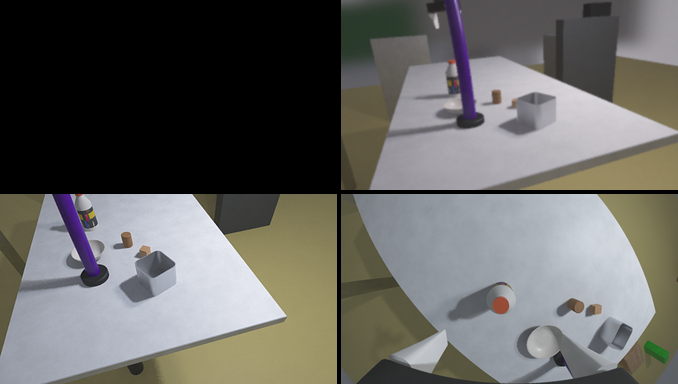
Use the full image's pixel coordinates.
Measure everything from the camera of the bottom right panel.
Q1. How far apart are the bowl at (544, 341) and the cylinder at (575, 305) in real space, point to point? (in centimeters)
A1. 15.5 centimeters

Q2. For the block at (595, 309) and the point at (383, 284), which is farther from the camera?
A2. the point at (383, 284)

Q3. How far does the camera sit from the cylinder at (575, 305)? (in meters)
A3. 0.375 meters

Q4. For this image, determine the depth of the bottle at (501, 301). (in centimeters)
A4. 25.3 centimeters

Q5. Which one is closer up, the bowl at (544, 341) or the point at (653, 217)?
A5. the bowl at (544, 341)

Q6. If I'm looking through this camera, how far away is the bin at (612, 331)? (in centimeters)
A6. 39.3 centimeters

